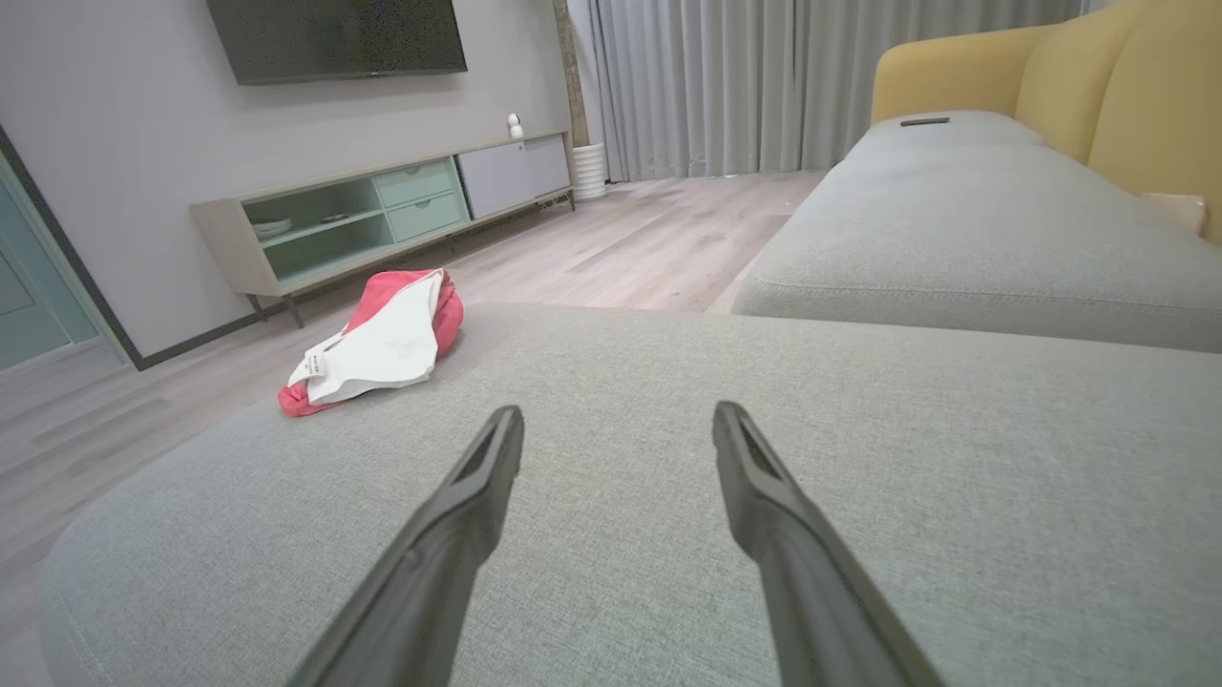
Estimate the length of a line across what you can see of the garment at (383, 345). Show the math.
Actual size ~ 16.0 cm
Opposite edges: (332, 404), (447, 273)
Size in pixels = sqrt((447 - 332)**2 + (404 - 273)**2) = 174 px
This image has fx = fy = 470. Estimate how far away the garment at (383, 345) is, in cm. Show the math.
Depth = focal length * actual size / size in pixels = 470 * 16.0 / 174 = 43.2 cm
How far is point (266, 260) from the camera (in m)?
1.685
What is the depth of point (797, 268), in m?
0.623
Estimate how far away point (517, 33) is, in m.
3.012
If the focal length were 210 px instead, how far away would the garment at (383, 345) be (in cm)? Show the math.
Depth = focal length * actual size / size in pixels = 210 * 16.0 / 174 = 19.3 cm
